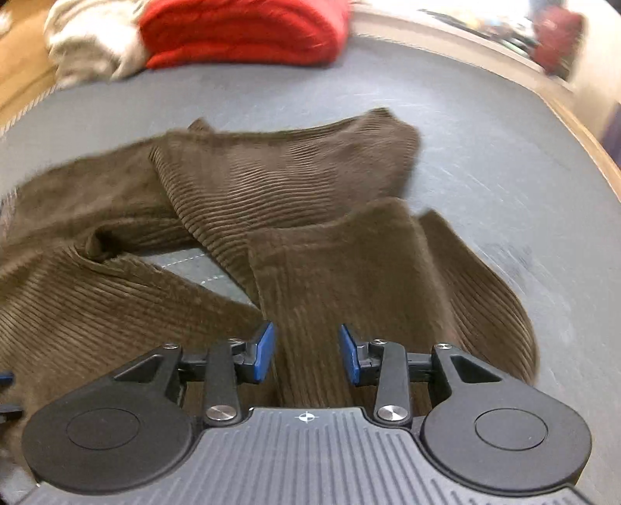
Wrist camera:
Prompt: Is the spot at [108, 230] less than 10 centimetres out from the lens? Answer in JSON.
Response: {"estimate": false}

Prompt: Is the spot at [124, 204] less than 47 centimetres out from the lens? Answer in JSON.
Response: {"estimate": true}

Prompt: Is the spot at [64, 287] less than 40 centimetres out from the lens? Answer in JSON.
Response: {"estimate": true}

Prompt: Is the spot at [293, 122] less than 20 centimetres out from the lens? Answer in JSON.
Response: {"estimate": false}

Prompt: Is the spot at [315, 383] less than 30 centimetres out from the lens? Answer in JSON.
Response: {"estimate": true}

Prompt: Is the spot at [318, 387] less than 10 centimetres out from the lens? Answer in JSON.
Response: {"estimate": false}

